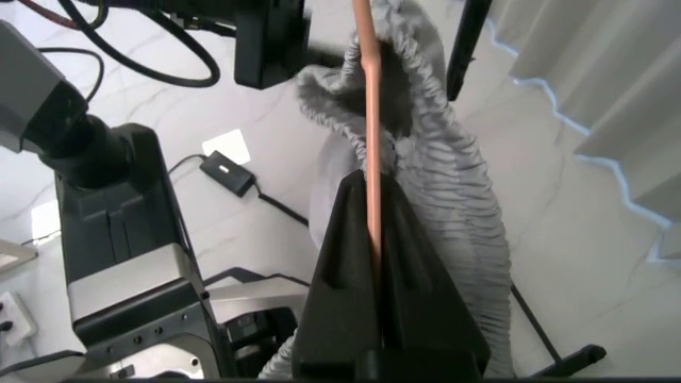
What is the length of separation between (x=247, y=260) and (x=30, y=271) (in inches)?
32.72

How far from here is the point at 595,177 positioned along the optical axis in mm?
1187

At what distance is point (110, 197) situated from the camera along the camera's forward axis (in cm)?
48.7

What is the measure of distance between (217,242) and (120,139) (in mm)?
776

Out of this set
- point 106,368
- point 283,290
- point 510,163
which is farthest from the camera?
point 510,163

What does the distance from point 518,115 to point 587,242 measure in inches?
20.28

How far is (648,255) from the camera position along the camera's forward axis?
106.9cm

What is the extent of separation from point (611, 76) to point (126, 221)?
52.90 inches

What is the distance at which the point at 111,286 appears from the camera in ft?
1.43

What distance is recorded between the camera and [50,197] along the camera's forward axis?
1.38m

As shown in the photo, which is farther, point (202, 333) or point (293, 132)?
point (293, 132)

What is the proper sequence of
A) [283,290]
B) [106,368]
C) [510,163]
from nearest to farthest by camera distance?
[106,368] < [283,290] < [510,163]

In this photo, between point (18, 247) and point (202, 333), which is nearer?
point (202, 333)

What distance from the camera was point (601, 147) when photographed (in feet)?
3.77

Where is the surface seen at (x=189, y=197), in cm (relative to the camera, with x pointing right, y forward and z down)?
(-54.7, 129.7, 3.1)

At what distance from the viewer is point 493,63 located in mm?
1424

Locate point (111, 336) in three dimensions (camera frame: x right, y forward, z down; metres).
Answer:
(-0.285, 0.434, 0.188)

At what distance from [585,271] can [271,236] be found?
1.02 metres

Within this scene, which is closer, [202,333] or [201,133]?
[202,333]

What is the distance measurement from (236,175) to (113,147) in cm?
82.0

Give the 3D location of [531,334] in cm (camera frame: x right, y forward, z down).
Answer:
(58.5, 101.2, 43.4)

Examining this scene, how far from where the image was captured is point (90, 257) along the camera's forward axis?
456 millimetres

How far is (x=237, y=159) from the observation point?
53.28 inches
